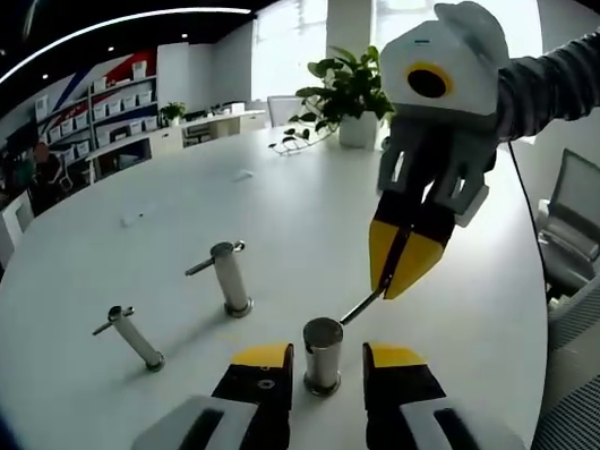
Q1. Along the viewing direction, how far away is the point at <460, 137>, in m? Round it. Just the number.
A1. 0.12

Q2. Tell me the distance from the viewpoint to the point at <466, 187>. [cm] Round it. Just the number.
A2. 12

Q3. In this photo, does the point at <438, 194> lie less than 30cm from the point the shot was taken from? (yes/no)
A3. Yes.

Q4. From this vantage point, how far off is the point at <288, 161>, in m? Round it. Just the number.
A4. 0.61

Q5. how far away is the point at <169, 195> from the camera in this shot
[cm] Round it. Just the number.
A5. 45

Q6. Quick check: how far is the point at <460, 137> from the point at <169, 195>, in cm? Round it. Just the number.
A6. 50

